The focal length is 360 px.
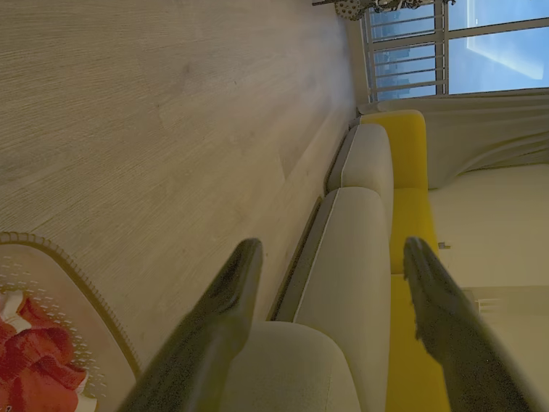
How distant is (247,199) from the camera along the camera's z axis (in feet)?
3.794

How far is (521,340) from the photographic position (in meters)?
2.078

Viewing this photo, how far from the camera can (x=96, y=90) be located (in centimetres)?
64.4

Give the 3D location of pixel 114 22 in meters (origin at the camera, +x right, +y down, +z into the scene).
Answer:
(-0.285, -0.331, 0.686)

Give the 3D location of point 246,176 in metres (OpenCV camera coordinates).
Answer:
(-0.085, -0.094, 1.156)

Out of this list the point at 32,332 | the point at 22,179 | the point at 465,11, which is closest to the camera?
the point at 32,332

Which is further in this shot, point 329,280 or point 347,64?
point 347,64

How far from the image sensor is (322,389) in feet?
2.077

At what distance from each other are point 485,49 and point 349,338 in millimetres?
3606

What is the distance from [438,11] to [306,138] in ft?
8.595

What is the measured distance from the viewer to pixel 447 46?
11.172ft

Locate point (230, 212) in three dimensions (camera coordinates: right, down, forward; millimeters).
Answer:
(-122, 17, 1051)

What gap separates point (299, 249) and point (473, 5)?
326.5 cm

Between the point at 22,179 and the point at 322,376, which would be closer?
the point at 22,179

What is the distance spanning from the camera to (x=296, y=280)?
1.323 meters

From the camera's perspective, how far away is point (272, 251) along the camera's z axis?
4.267ft

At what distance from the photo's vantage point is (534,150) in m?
3.351

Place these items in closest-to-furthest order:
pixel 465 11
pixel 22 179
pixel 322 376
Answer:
pixel 22 179 < pixel 322 376 < pixel 465 11

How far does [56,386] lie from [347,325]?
0.804m

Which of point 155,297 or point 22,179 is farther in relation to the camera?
point 155,297

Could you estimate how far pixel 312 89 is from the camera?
6.522ft

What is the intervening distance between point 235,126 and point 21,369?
82.6 cm

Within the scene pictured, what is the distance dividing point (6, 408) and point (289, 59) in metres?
1.563
